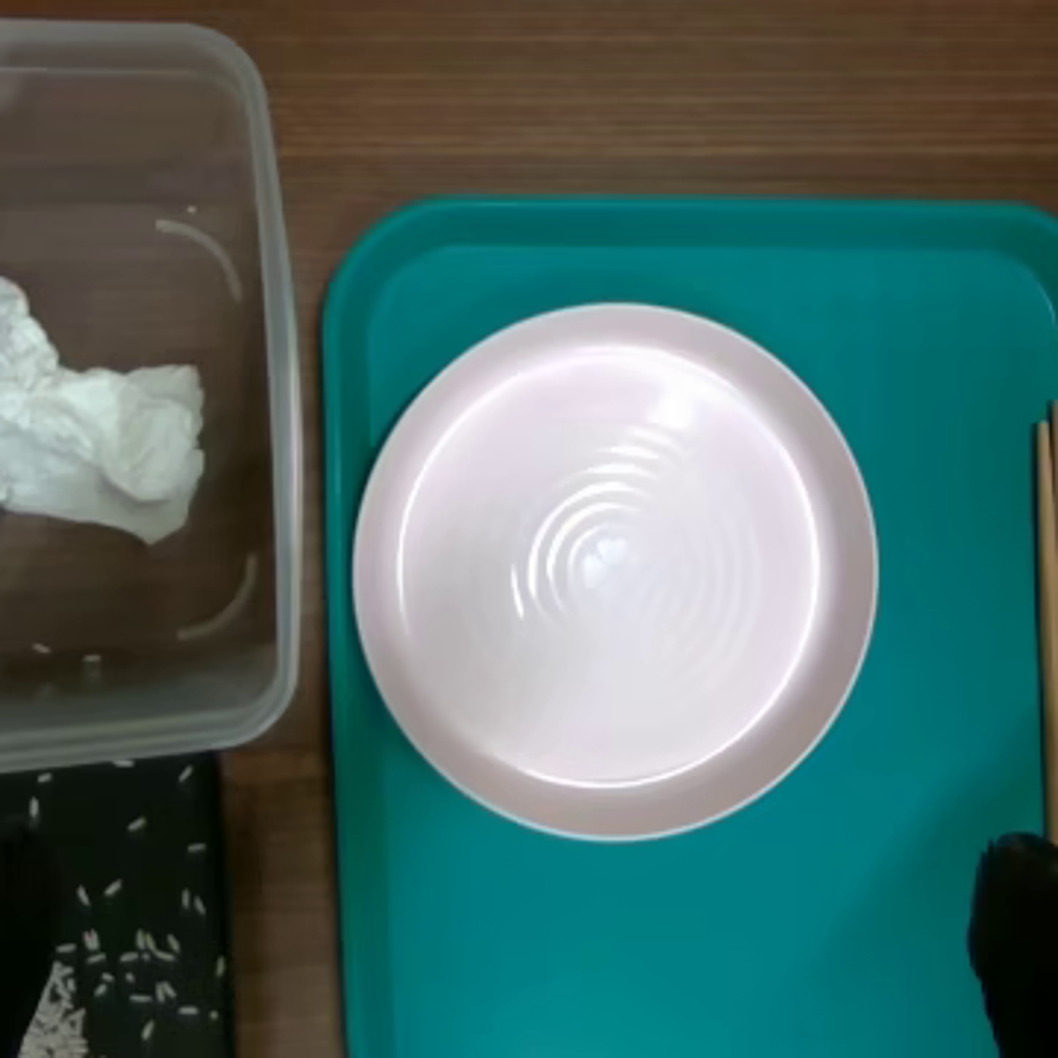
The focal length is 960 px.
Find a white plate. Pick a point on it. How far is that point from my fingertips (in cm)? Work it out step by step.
Where the fingertips would meet: pixel (509, 871), depth ≈ 9.5 cm
White plate: pixel (618, 533), depth ≈ 34.8 cm
Forward = object depth - fingertip depth = 34.8 - 9.5 = 25.3 cm
Right of the fingertips ≈ 3.7 cm
Down from the fingertips ≈ -3.4 cm
Distance = sqrt(forward^2 + right^2 + down^2) = sqrt(25.3^2 + 3.7^2 + (-3.4)^2) = 25.8 cm
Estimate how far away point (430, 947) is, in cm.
34.3
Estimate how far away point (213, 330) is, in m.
0.335
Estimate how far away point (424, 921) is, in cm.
34.3
